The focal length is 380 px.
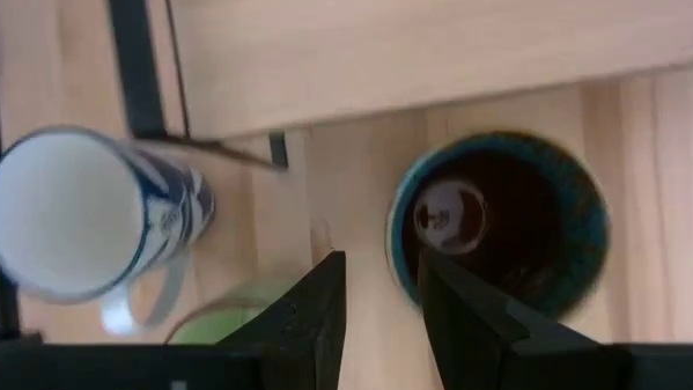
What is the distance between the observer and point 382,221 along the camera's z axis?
279 millimetres

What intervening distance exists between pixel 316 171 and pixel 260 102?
14.6 centimetres

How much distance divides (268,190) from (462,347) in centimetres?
22.8

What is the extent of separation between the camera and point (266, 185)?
285mm

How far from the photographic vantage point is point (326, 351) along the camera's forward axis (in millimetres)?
70

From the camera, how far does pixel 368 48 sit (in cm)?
13.5

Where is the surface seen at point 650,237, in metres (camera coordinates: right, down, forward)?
(0.222, 0.031, 0.268)

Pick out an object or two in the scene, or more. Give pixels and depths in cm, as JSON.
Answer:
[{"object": "dark brown mug", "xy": [506, 226], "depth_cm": 25.1}]

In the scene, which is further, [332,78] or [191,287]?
[191,287]

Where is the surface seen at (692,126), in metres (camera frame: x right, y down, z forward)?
(0.247, -0.049, 0.264)

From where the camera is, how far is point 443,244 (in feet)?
0.887

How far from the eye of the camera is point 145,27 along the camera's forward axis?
0.105 meters

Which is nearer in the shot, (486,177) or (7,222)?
(7,222)

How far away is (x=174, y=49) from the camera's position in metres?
0.137

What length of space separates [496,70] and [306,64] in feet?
0.224

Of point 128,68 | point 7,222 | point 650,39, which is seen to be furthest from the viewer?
point 7,222

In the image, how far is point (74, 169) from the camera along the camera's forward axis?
18.2 centimetres

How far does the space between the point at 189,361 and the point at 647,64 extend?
0.166 metres
